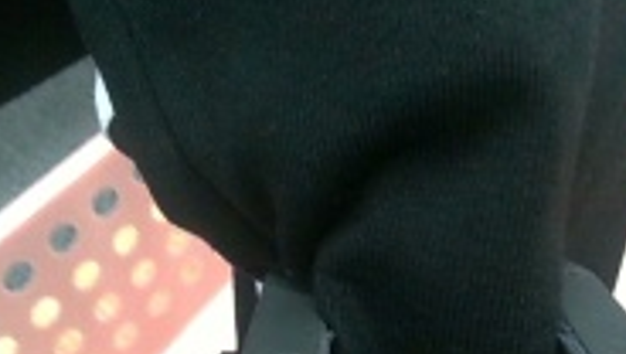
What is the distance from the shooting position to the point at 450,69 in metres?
0.080

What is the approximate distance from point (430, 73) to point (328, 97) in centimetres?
1.2

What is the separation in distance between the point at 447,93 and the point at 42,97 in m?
1.398

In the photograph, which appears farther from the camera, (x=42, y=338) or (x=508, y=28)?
(x=42, y=338)

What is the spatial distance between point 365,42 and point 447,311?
0.031 metres

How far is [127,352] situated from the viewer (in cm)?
23.3

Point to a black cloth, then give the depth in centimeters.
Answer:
[375,76], 8.3 centimeters

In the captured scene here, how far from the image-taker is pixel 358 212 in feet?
0.272

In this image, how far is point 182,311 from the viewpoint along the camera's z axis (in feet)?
0.813

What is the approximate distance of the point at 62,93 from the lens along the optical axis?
138.3 centimetres

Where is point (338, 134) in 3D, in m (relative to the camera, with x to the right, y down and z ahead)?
(0.003, -0.005, 0.084)

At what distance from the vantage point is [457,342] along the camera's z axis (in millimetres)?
75

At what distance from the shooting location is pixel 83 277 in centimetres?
20.7

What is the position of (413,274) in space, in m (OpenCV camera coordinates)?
(0.011, 0.010, 0.077)

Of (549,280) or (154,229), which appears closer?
(549,280)

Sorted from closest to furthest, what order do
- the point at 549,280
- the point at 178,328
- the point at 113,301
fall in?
the point at 549,280 → the point at 113,301 → the point at 178,328

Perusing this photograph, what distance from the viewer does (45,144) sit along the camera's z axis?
129.9 cm

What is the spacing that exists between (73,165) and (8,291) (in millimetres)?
36
